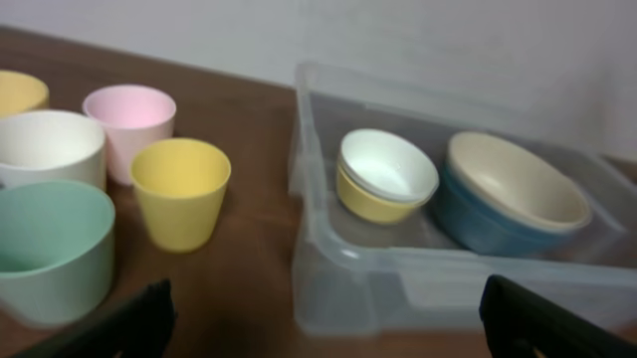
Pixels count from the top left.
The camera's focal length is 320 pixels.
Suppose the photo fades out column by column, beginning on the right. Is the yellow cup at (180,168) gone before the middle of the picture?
No.
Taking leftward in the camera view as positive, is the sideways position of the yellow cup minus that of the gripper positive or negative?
Positive.
